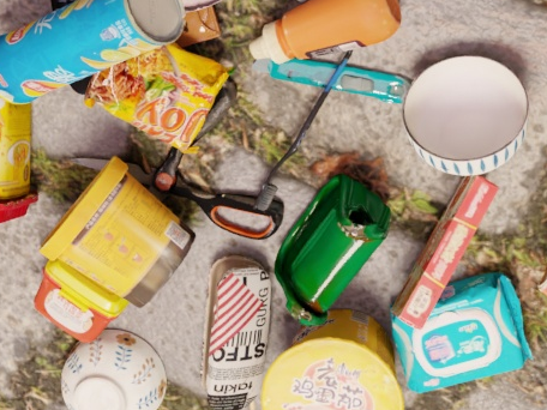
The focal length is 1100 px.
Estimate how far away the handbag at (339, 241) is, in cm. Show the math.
Opposite edges: (373, 190), (287, 309)
Physical span ≈ 14.2 cm
Span in pixels = √((373 - 287)² + (309 - 190)²) = 147 px
Distance = focal length · physical span / span in pixels = 1100 · 14.2 / 147 = 106.3 cm
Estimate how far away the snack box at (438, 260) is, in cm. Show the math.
Opposite edges: (486, 176), (404, 321)
Physical span ≈ 15.9 cm
Span in pixels = √((486 - 404)² + (321 - 176)²) = 167 px
Distance = focal length · physical span / span in pixels = 1100 · 15.9 / 167 = 104.7 cm
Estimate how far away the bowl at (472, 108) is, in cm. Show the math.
Opposite edges: (402, 116), (528, 116)
Physical span ≈ 11.8 cm
Span in pixels = 528 - 402 = 126 px
Distance = focal length · physical span / span in pixels = 1100 · 11.8 / 126 = 103.0 cm
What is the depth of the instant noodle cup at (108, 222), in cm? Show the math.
Opposite edges: (127, 164), (49, 260)
Physical span ≈ 12.2 cm
Span in pixels = √((127 - 49)² + (260 - 164)²) = 124 px
Distance = focal length · physical span / span in pixels = 1100 · 12.2 / 124 = 108.2 cm
